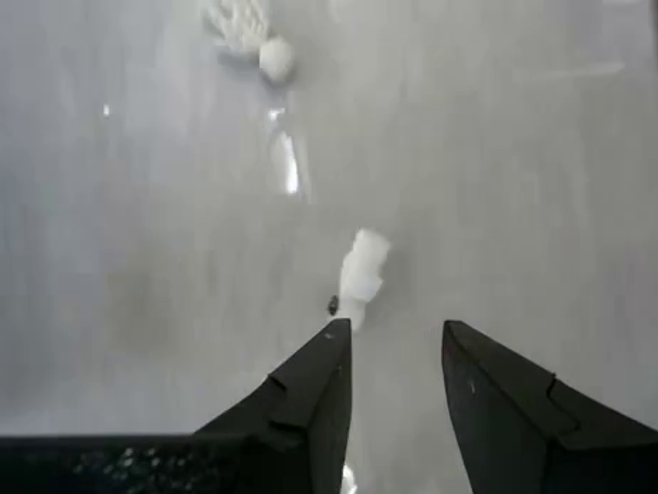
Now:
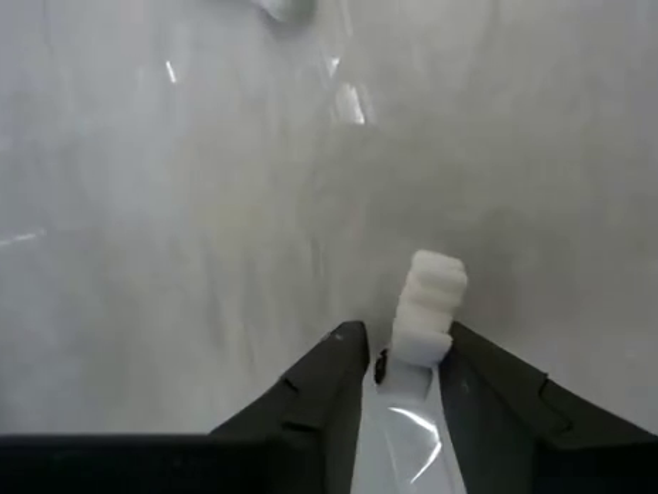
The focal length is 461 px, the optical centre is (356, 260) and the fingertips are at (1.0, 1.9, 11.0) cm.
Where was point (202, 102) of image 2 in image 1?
[216, 130]
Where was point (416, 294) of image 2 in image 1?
[358, 254]
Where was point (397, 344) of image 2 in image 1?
[345, 287]
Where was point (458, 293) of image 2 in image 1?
[385, 254]
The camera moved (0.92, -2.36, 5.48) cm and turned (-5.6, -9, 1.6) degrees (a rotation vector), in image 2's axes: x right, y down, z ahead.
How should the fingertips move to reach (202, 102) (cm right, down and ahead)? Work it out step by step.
Same point in image 1: (216, 130)
Lens distortion: small
Corrected for the turn = (216, 130) rotated by (5.6, 9, -1.6) degrees = (285, 88)
Disparity in x = 285 − 202 = 83 px
Pixels from centre = 285 − 356 = -71 px
Depth = (focal length × move right − pixels from centre × move ahead) / disparity = (461 × 0.92 − (-71) × 5.48) / 83 = (424.12 − (-389.08)) / 83 = 813.2 / 83 = 9.8 cm
Right of the camera = (x − centre x) × depth / focal length = (202 − 356) × 9.8 / 461 = -3.3 cm
Down from the camera = (y − centre y) × depth / focal length = (102 − 260) × 9.8 / 461 = -3.4 cm
From the fingertips = (right, down, depth) − fingertips = (-3.3, -3.4, 9.8) − (1.0, 1.9, 11.0) = (-4.3, -5.3, -1.2) cm
Between the fingers? no
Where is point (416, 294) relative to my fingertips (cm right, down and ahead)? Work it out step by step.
Same point in image 1: (358, 254)
Lens distortion: small
Corrected for the turn = (358, 254) rotated by (5.6, 9, -1.6) degrees = (431, 207)
Disparity in y = 207 − 294 = -87 px
Pixels from centre = 207 − 260 = -53 px
Depth = (focal length × move down − pixels from centre × move ahead) / disparity = (461 × (-2.36) − (-53) × 5.48) / (-87) = (-1087.96 − (-290.44)) / (-87) = -797.52 / (-87) = 9.2 cm
Right of the camera = (x − centre x) × depth / focal length = (416 − 356) × 9.2 / 461 = 1.2 cm
Down from the camera = (y − centre y) × depth / focal length = (294 − 260) × 9.2 / 461 = 0.7 cm
From the fingertips = (right, down, depth) − fingertips = (1.2, 0.7, 9.2) − (1.0, 1.9, 11.0) = (0.2, -1.2, -1.8) cm
Between the fingers? maybe
